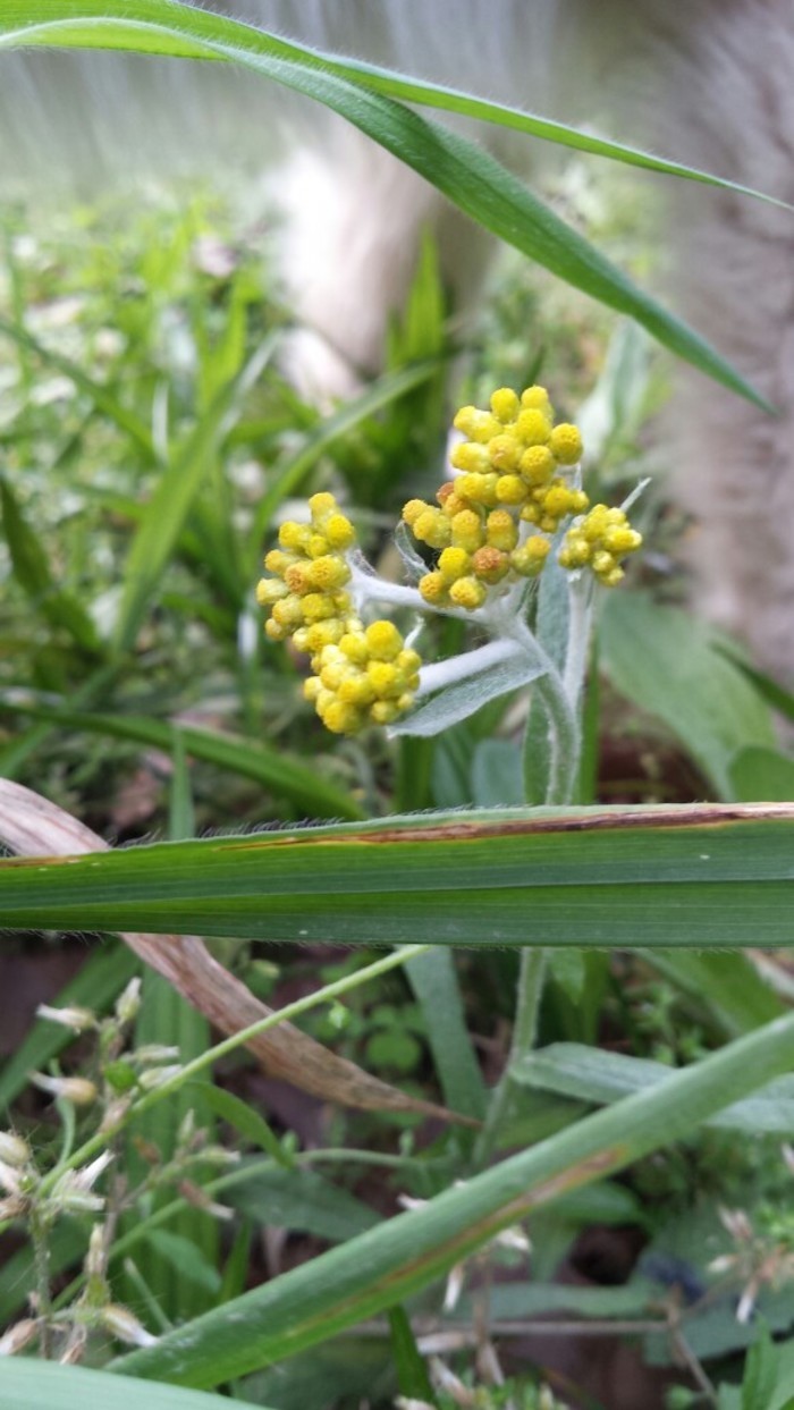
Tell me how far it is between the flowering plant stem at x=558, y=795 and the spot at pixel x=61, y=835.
2.0 in
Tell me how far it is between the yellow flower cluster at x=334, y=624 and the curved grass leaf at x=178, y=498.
6.7 in
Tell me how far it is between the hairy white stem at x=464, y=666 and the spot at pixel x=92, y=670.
7.6 in
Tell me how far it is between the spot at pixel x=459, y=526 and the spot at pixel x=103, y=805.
6.8 in
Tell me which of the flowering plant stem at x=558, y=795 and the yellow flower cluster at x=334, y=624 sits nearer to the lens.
the yellow flower cluster
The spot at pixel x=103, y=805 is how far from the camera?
12.5 in
